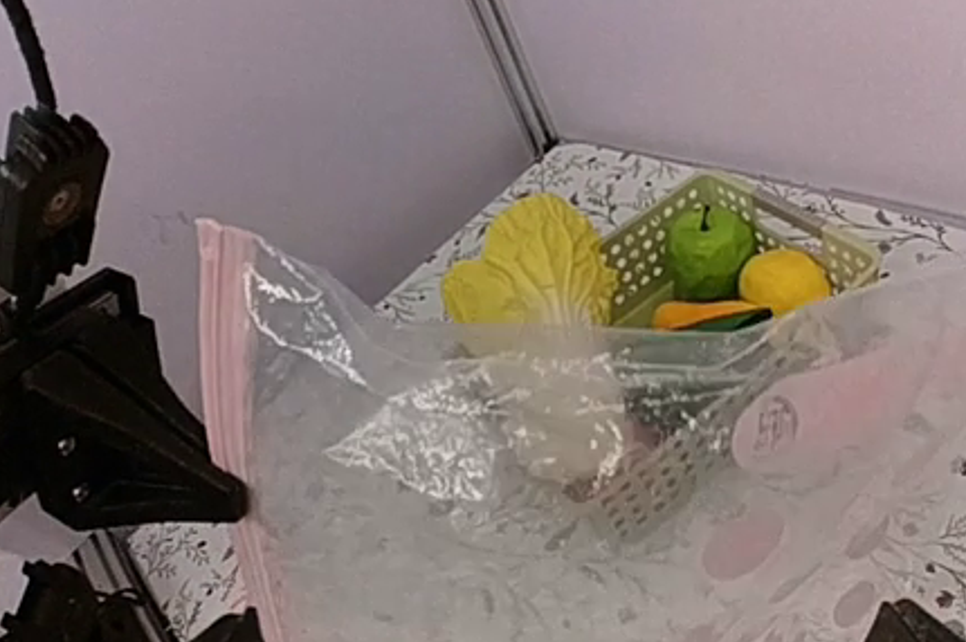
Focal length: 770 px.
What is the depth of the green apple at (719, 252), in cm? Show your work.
True span ≈ 7.2 cm
Edge pixels: (668, 252), (753, 252)
Apparent span = 753 − 668 = 85 px
Distance from the camera = focal length × true span ÷ apparent span = 770 × 7.2 ÷ 85 = 65.2 cm
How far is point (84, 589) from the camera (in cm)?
49.0
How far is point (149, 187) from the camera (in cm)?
67.9
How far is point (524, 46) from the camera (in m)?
0.93
